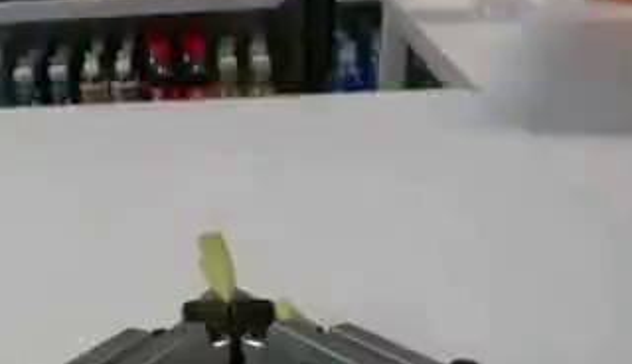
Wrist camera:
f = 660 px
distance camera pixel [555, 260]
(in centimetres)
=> I'd say 42.2 cm.
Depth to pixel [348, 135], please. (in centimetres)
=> Depth: 57.2 cm.
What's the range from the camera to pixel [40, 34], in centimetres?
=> About 147.7 cm from the camera.
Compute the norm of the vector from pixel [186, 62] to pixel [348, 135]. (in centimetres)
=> 86.9 cm or so.
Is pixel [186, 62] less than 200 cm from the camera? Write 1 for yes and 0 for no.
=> 1
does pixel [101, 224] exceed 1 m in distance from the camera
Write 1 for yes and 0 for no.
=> 0
